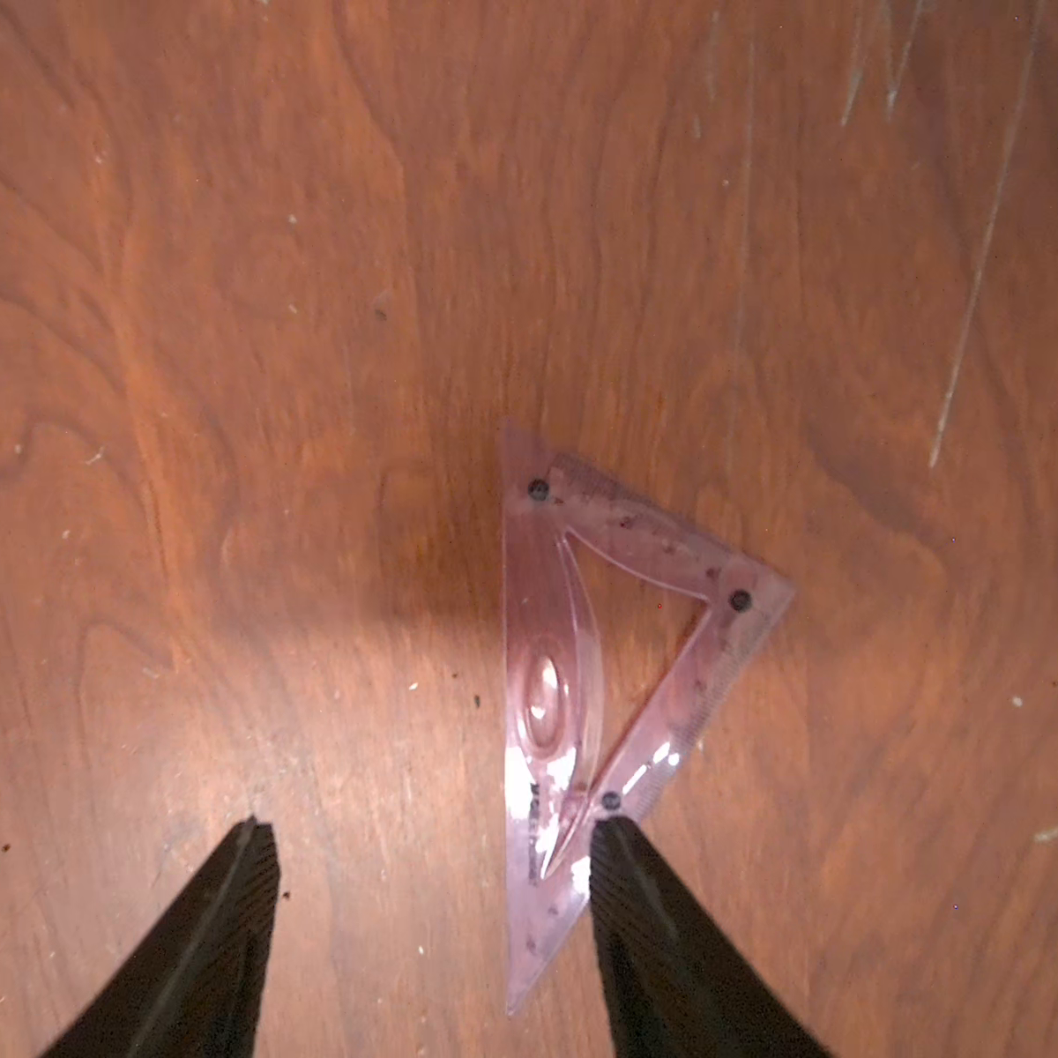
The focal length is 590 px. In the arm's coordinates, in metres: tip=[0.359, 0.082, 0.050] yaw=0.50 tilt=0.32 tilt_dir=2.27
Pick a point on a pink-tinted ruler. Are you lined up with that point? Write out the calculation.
Pink-tinted ruler: at (567, 504)
Spot straight below the gripper: (457, 736)
Offset right in the picture ≈ 0.022 m
Offset up in the picture ≈ 0.050 m
Picture right, in the arm's axes = (cos(yaw), sin(yaw)) = (cos(0.50), sin(0.50)) = (0.878, 0.479)
Picture up, in the arm's axes = (-sin(yaw), cos(yaw)) = (-0.479, 0.878)
Move = offset right × picture right + offset up × picture up = 0.022 × (0.878, 0.479) + 0.050 × (-0.479, 0.878) = (-0.005, 0.054) m
Target = tip + move = (0.359, 0.082) + (-0.005, 0.054) = (0.354, 0.136) m
Length of the move = √((-0.005)² + 0.054²) = 0.054 m
Lined up (within 0.02 m)? 0.054 ≥ 0.02, so no
